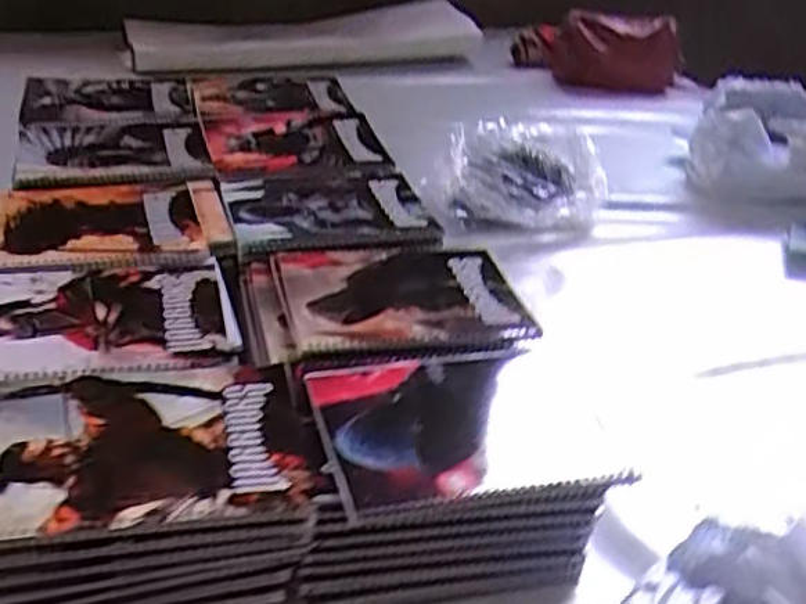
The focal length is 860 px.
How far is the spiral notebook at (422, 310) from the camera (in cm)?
76.0
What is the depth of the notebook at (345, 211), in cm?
89.2
